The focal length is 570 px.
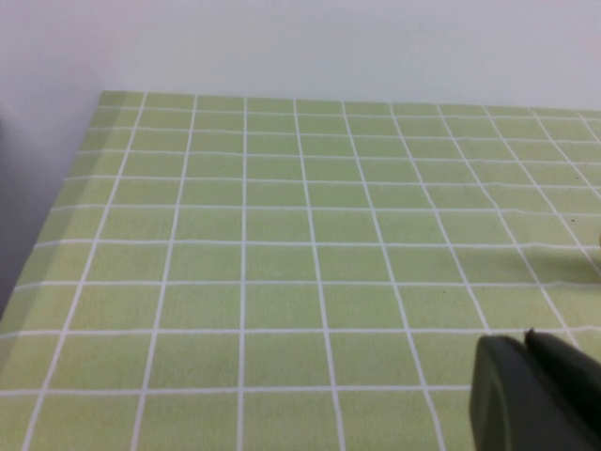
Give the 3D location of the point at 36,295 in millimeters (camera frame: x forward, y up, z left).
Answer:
(334, -36, 153)

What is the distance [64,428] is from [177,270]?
11.8 cm

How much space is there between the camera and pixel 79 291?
1.112 feet

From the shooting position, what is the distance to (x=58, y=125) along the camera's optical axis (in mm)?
550

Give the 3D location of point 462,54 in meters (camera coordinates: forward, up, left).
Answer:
(0.547, 0.171, -0.158)

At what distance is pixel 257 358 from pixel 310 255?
0.307 feet

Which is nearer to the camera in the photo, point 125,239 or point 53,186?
point 125,239

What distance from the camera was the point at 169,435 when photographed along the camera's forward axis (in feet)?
0.889

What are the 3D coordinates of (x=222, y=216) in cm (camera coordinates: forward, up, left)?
(40.5, 1.2, 5.4)

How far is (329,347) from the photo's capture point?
320mm

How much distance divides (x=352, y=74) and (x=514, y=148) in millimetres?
165

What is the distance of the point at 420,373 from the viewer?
310 mm

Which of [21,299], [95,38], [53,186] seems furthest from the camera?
[53,186]

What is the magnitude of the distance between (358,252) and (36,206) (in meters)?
0.387

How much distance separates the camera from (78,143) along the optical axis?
0.564m

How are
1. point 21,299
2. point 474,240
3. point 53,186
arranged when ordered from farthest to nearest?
point 53,186 → point 474,240 → point 21,299

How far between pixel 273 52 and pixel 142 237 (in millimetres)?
238

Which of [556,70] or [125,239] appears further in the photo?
[556,70]

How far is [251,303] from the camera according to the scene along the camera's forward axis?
34.2 cm

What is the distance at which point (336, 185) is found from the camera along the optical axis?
44.9 cm

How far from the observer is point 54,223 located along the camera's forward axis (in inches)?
15.25

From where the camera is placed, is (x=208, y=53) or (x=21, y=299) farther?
(x=208, y=53)

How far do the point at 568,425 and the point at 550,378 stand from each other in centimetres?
1.6
